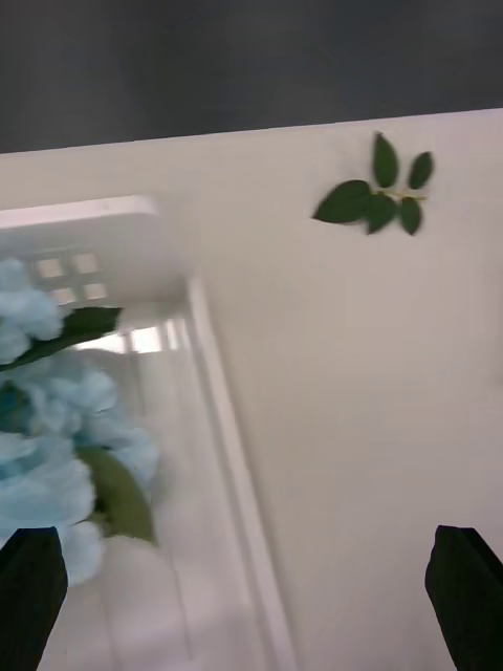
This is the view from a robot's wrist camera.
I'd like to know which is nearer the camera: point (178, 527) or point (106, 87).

point (178, 527)

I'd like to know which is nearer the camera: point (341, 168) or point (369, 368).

point (369, 368)

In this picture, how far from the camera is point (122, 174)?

approximately 0.422 m

